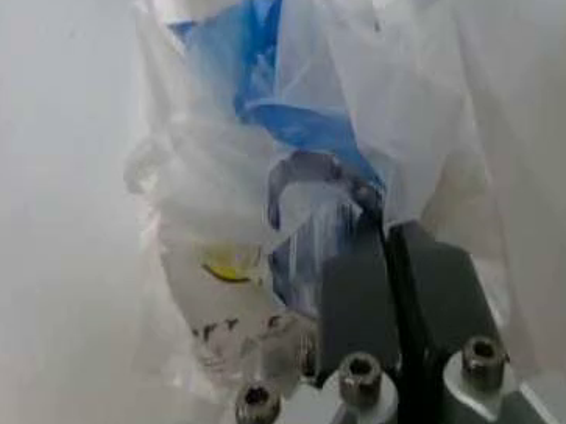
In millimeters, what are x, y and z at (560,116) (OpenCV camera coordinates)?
(191, -50, 333)

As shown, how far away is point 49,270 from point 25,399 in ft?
0.467

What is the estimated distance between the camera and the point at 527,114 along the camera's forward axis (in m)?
0.339

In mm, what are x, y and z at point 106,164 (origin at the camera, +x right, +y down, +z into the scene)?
(-151, -31, 453)

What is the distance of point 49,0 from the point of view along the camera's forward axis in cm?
42.6

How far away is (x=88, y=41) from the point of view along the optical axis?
1.396 feet

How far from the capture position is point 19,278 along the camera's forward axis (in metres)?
0.526

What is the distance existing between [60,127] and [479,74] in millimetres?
349

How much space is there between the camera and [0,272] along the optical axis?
0.531 meters

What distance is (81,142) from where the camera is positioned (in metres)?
0.455

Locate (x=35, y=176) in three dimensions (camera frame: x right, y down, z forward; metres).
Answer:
(-0.225, -0.024, 0.483)

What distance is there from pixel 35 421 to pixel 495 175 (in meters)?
0.524

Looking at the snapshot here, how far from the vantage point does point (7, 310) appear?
54.5cm

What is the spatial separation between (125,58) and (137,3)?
36mm

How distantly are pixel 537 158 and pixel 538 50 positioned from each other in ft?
0.184

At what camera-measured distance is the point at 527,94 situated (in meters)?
0.336

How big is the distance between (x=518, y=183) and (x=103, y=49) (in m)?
0.331

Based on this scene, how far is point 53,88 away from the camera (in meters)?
0.449

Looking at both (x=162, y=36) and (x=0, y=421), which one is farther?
(x=0, y=421)

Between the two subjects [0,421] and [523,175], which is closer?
[523,175]
